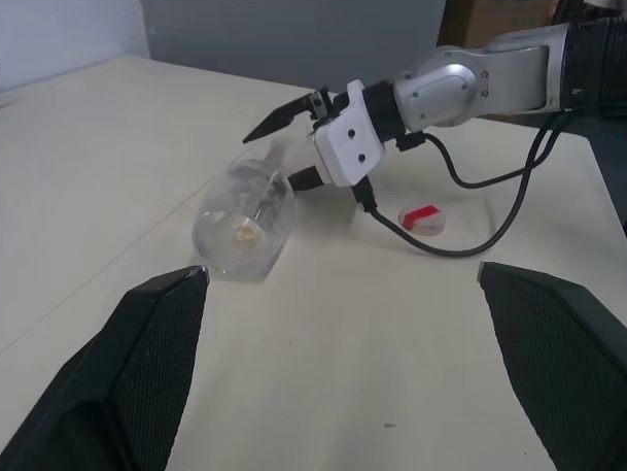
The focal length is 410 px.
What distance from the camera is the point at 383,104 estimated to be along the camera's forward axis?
0.30 meters

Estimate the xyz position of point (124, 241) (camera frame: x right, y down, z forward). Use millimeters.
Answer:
(-148, 5, 316)

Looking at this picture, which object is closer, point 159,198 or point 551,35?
point 551,35

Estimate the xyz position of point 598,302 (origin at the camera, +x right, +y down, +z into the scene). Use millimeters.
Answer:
(51, 12, 72)

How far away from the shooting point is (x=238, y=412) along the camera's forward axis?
0.686 ft

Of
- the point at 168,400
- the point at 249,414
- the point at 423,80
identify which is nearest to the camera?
the point at 168,400

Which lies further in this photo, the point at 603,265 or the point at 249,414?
the point at 603,265

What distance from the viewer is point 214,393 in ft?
0.71

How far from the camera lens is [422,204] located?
0.37 meters

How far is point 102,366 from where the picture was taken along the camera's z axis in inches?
2.36

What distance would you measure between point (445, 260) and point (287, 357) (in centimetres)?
14.9

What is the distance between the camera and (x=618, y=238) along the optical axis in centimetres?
34.7

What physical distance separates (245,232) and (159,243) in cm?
7.7

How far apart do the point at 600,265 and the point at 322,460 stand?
0.27 meters

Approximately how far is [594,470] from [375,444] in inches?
6.03

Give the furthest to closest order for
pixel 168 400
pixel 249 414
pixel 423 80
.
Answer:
pixel 423 80, pixel 249 414, pixel 168 400

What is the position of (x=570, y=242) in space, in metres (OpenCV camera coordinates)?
(0.216, 0.006, 0.338)

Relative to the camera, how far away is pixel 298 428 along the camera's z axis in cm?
20.5

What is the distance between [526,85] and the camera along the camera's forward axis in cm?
27.0

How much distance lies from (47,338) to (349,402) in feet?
0.60

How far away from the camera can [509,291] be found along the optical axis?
90 millimetres

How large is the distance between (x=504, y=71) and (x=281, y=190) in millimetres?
177
